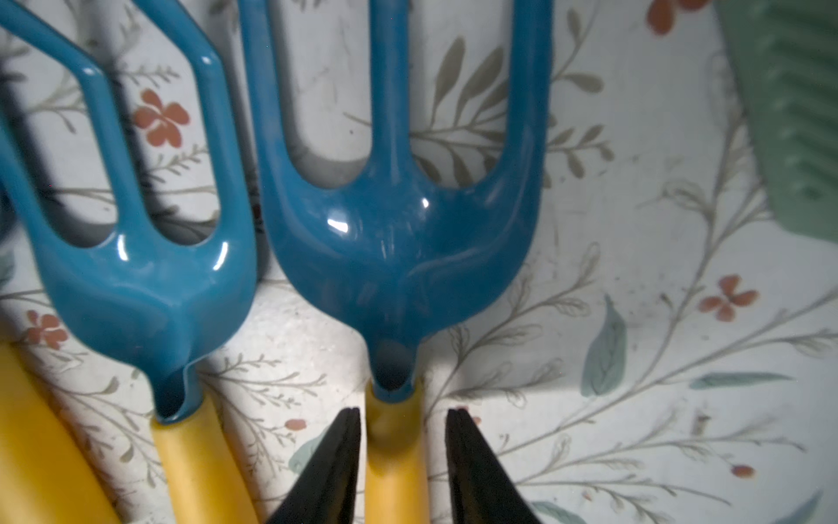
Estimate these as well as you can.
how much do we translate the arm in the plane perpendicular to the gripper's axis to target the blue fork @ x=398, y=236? Left 0.3 cm / up 5.6 cm.
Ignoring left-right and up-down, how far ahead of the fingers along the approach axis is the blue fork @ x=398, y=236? About 1.4 cm.
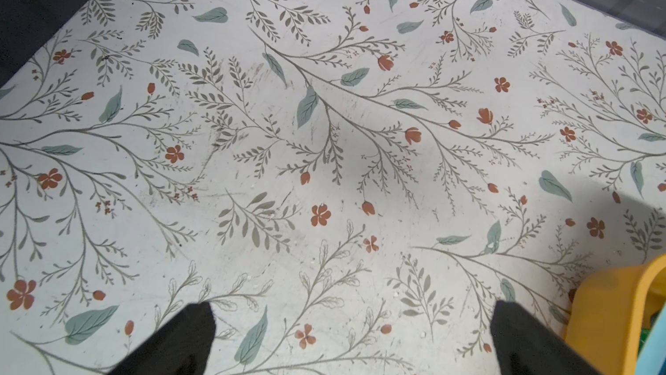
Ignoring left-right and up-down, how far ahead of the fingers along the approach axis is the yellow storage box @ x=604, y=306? About 6.5 cm.
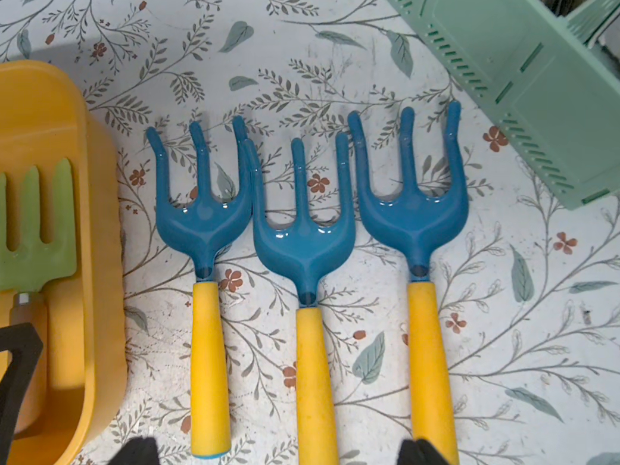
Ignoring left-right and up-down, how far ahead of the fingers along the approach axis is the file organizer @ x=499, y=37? About 20.4 cm.
